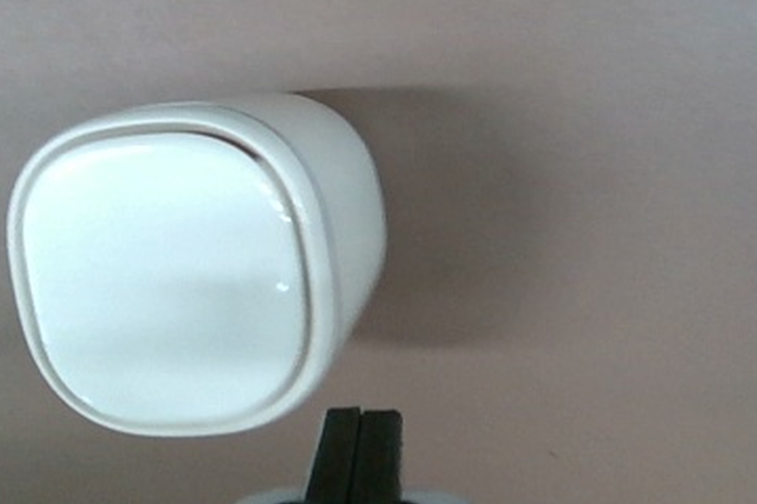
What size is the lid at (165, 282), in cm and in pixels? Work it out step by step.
True span ≈ 12.5 cm
Edge pixels: (139, 127), (191, 433)
Span in pixels = sqrt((191 - 139)^2 + (433 - 127)^2) = 310 px
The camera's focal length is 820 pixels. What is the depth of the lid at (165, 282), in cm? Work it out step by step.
Distance = focal length * true span / span in pixels = 820 * 12.5 / 310 = 33.1 cm
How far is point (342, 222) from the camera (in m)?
0.34
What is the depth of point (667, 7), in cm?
39.9
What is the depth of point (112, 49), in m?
0.45
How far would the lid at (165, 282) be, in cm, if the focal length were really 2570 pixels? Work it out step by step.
Distance = focal length * true span / span in pixels = 2570 * 12.5 / 310 = 103.6 cm
